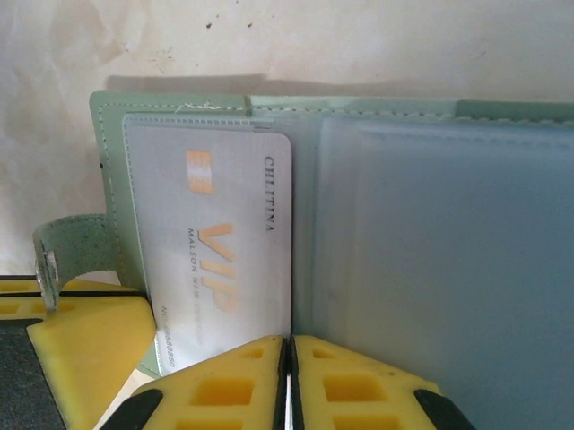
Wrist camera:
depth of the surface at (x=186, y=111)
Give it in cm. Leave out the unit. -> 9.1
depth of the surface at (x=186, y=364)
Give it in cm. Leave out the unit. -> 11.7
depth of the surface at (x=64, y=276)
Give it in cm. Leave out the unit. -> 10.7
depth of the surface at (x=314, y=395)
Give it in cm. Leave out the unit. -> 6.2
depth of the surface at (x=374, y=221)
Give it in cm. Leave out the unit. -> 7.3
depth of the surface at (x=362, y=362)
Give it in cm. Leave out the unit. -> 7.3
